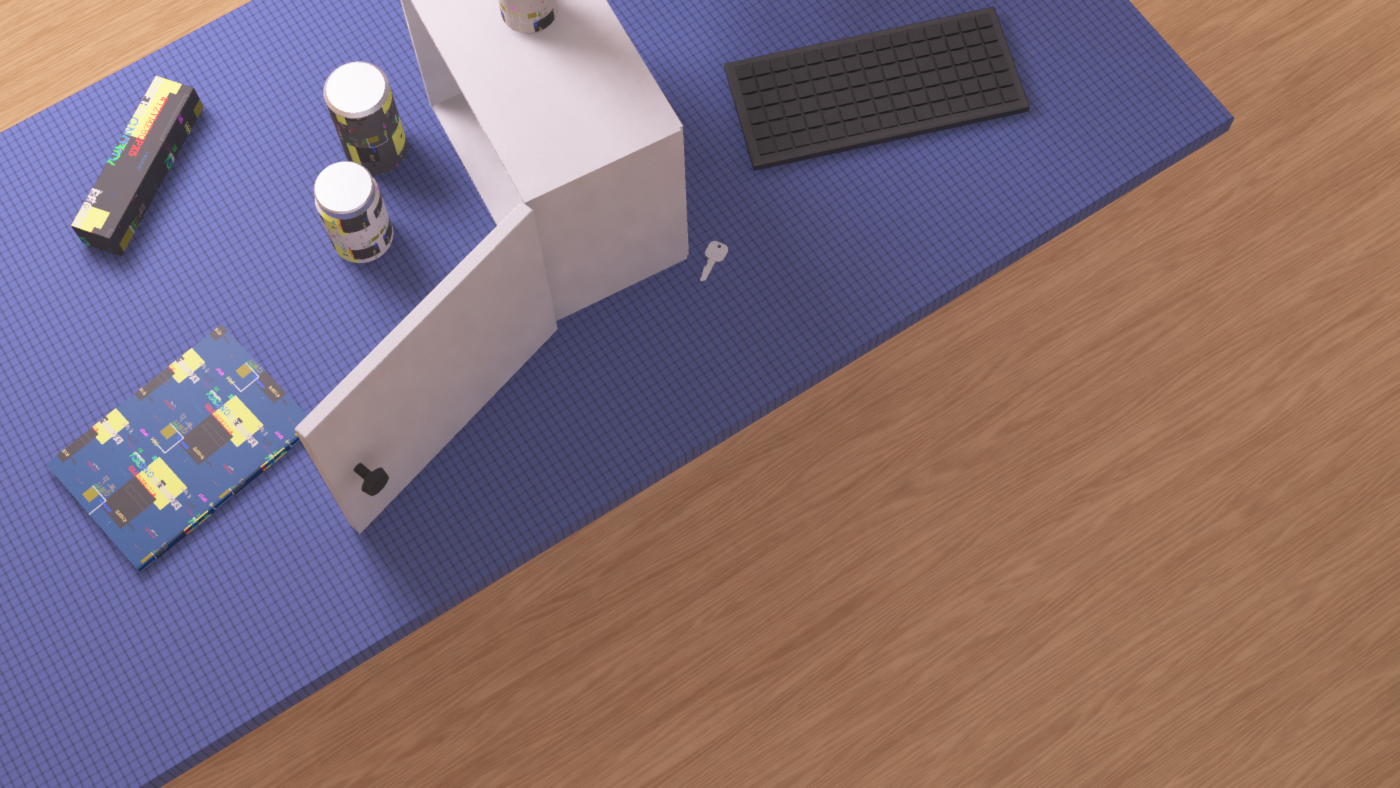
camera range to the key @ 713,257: 1.91 metres.
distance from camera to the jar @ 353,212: 1.82 metres.
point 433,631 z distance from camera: 2.46 metres.
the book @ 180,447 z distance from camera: 1.82 metres.
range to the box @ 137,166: 1.92 metres.
